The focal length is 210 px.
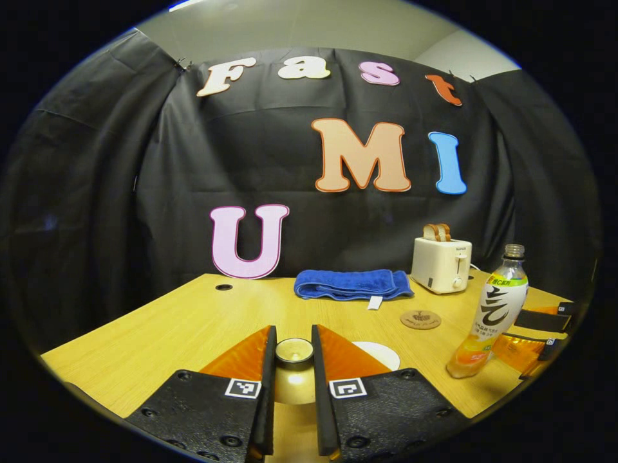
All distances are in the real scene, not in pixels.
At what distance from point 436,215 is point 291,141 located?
708 mm

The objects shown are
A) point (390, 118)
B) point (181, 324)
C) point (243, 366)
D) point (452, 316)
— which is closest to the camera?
point (243, 366)

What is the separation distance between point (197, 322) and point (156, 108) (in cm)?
112.9

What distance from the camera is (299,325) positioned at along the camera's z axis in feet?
1.243

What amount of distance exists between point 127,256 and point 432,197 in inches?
49.70

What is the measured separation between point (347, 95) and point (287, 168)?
0.506 m

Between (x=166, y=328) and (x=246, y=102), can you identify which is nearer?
(x=166, y=328)

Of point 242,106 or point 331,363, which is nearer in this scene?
point 331,363

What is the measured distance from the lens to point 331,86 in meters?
0.749

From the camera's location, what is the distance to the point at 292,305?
1.618 ft

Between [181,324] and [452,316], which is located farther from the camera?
[452,316]

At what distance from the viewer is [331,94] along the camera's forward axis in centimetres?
74.7

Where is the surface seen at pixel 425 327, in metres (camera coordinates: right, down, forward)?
(0.243, 0.221, 0.331)

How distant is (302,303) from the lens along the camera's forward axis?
510mm

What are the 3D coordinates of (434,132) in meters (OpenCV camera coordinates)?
(0.614, -0.537, 0.747)

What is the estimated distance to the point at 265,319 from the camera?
0.401 m

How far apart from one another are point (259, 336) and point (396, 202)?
78.1 centimetres

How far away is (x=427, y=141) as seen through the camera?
753 mm

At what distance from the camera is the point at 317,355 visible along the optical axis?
10.5cm

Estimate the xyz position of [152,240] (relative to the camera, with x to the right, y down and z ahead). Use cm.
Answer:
(-61.5, 3.6, 64.5)

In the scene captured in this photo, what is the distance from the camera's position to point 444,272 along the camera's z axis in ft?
1.686

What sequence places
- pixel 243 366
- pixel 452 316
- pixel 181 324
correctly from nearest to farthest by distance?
pixel 243 366
pixel 181 324
pixel 452 316

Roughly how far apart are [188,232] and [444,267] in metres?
0.952
